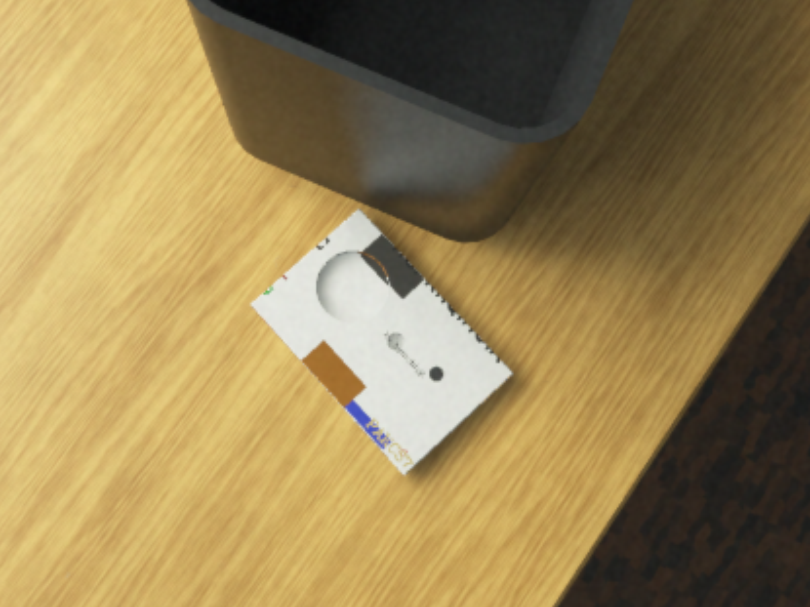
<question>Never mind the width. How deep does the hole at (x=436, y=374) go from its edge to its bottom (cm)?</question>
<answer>0.8 cm</answer>
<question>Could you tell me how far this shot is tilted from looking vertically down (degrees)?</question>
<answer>9 deg</answer>
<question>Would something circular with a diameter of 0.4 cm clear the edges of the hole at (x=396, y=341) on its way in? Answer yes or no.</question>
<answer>yes</answer>
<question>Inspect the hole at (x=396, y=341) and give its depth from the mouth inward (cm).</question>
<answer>0.3 cm</answer>
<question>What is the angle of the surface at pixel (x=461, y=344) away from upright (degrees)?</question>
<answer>90 deg</answer>
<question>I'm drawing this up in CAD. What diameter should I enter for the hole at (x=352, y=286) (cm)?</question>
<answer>2.6 cm</answer>
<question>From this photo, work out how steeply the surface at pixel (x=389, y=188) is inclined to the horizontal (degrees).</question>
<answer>90 deg</answer>
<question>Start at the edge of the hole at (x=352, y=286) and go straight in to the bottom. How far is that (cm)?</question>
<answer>0.4 cm</answer>
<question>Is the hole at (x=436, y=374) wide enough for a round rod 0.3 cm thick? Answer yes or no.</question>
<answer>yes</answer>
